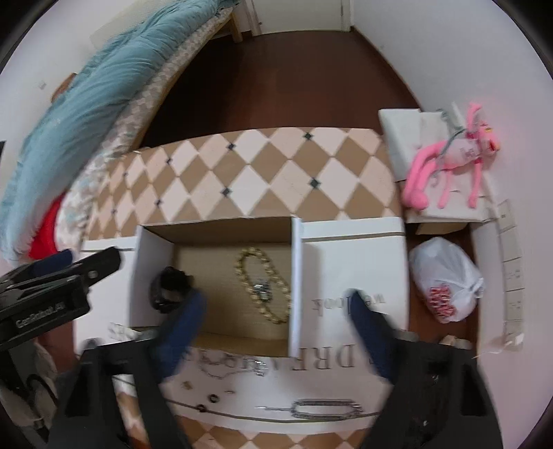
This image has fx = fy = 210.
The estimated depth of pixel (349, 380) from the camera is 7.5 inches.
Between pixel (212, 88) and pixel (331, 120), the one lying at greater depth is pixel (212, 88).
From where the picture was taken, pixel (345, 226) is about 9.7 inches away.
A string stretched from pixel (212, 88) to pixel (331, 120) would measure 32.2 inches.
Looking at pixel (312, 90) and pixel (157, 261), the one further back is pixel (312, 90).
The scene depth at pixel (260, 398) is 7.8 inches.
